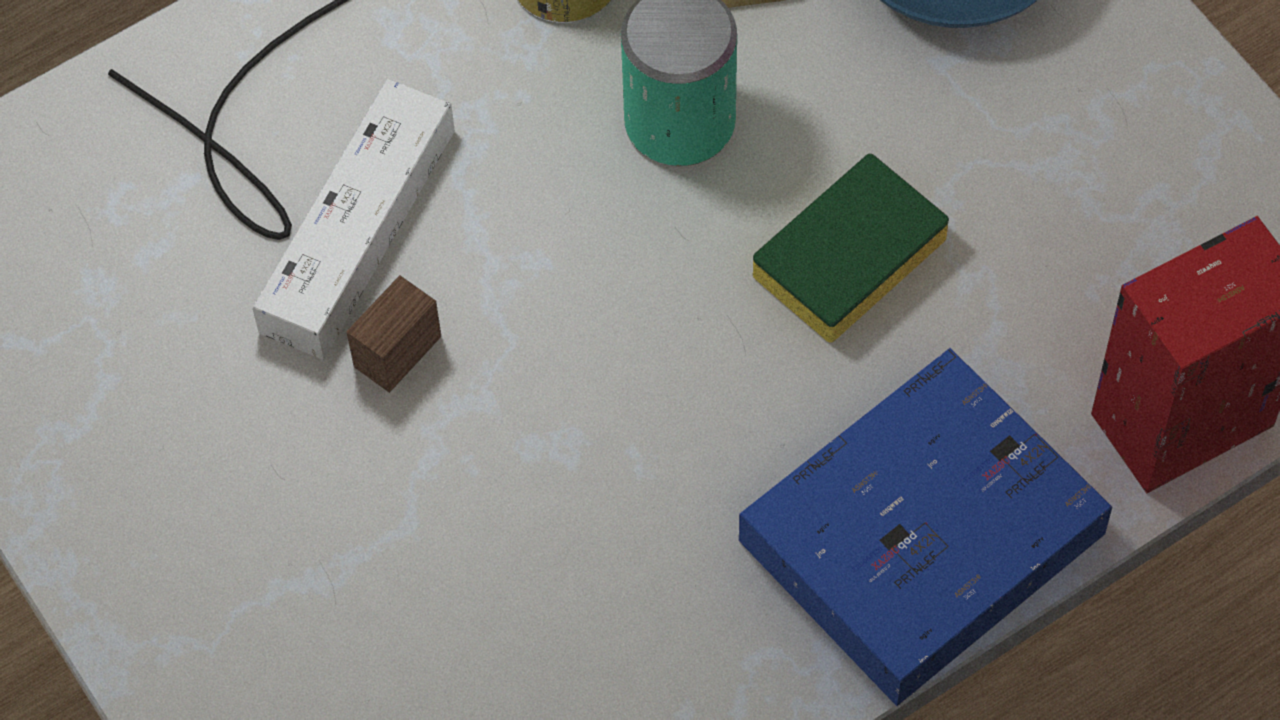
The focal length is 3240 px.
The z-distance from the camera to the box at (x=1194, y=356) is 1.87 meters.
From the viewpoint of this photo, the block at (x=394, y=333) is 2.03 meters away.
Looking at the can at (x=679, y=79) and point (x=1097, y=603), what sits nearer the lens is the can at (x=679, y=79).
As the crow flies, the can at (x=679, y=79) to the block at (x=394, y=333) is 0.24 meters.
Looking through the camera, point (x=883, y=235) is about 2.08 meters away.
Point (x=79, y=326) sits 2.09 meters from the camera.
